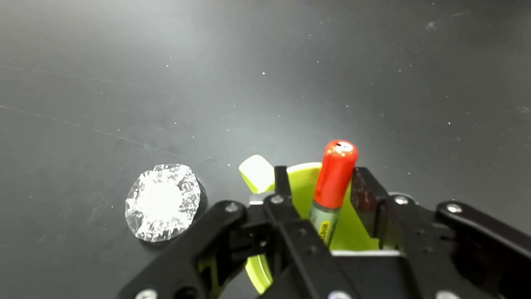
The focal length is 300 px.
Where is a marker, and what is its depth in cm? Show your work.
Location: (340, 156)
Edges: (315, 187), (344, 195)
Apparent size = √((344 - 315)² + (195 - 187)²) = 30 px
True size ≈ 1.6 cm
Distance = focal length · true size / apparent size = 300 · 1.6 / 30 = 16.0 cm
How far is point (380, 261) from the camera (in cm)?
9.3
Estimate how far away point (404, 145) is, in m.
0.283
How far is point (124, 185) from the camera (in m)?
0.306
